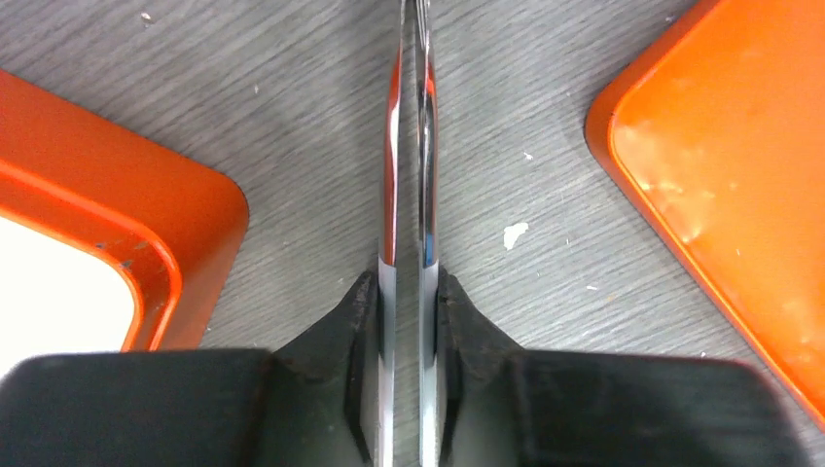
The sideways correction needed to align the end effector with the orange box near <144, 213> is 6 cm left.
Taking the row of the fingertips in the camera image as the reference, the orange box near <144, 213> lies above it.
